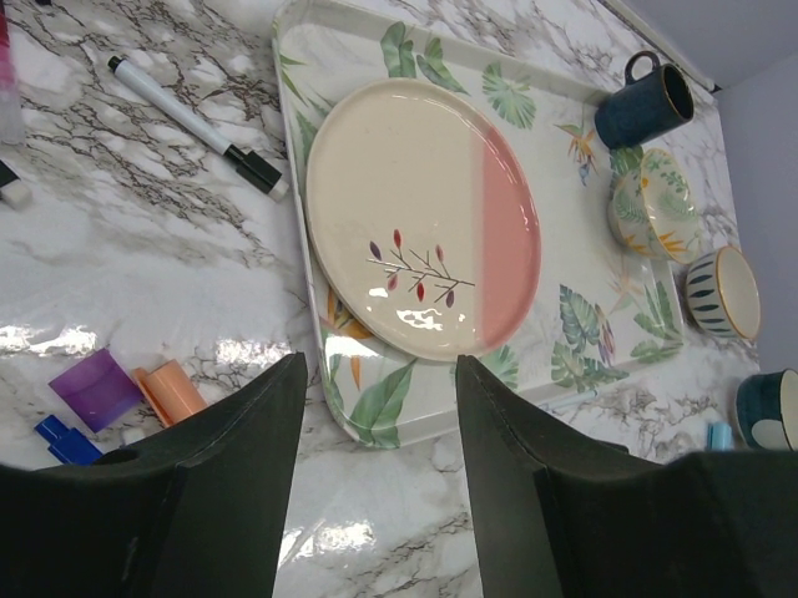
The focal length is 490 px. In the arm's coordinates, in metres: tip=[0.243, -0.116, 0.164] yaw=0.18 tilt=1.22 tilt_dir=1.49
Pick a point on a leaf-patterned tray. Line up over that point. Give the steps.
Leaf-patterned tray: pixel (602, 320)
Spot straight below the gripper: (234, 398)
Gap right in the image ≈ 0.343 m
Gap up in the image ≈ 0.089 m
Image right, in the arm's axes = (cos(yaw), sin(yaw)) = (cos(0.18), sin(0.18)) = (0.984, 0.179)
Image up, in the arm's axes = (-sin(yaw), cos(yaw)) = (-0.179, 0.984)
Move = gap right × image right + gap up × image up = 0.343 × (0.984, 0.179) + 0.089 × (-0.179, 0.984) = (0.322, 0.149) m
Target = tip + move = (0.243, -0.116) + (0.322, 0.149) = (0.565, 0.033) m
Distance to move = √(0.322² + 0.149²) = 0.355 m
Lined up to begin with (within 0.02 m)? 0.355 ≥ 0.02, so no
